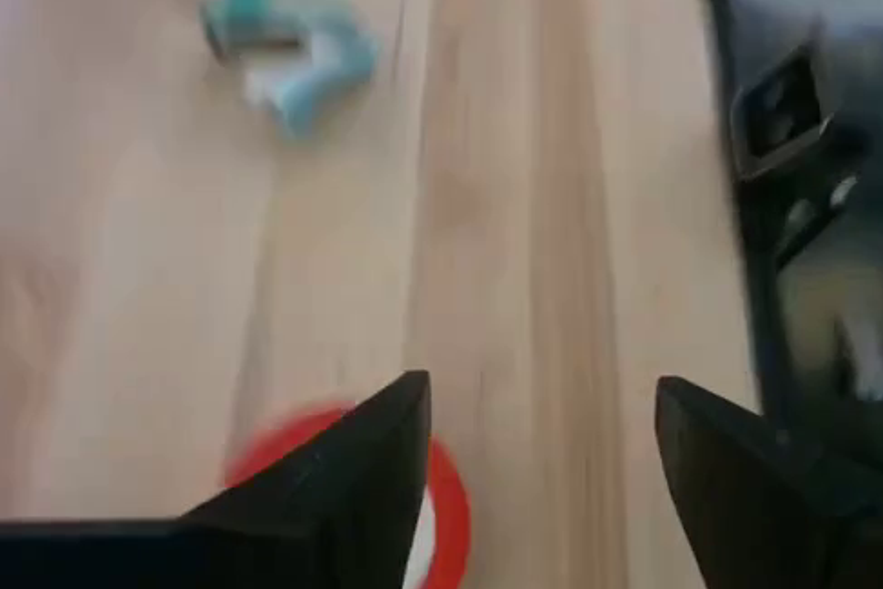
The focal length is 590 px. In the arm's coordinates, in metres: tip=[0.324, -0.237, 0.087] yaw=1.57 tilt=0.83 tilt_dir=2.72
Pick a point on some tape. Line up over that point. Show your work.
Tape: pixel (441, 521)
Spot straight below the gripper: (416, 454)
Error right in the picture ≈ 0.000 m
Error up in the picture ≈ -0.019 m
Picture right, in the arm's axes = (cos(yaw), sin(yaw)) = (cos(1.57), sin(1.57)) = (0.001, 1.000)
Picture up, in the arm's axes = (-sin(yaw), cos(yaw)) = (-1.000, 0.001)
Move = error right × picture right + error up × picture up = 0.000 × (0.001, 1.000) + (-0.019) × (-1.000, 0.001) = (0.019, 0.000) m
New position = tip + move = (0.324, -0.237) + (0.019, 0.000) = (0.343, -0.237) m
Distance to move = √(0.019² + 0.000²) = 0.019 m
Lined up before moving (within 0.02 m)? 0.019 < 0.02, so yes
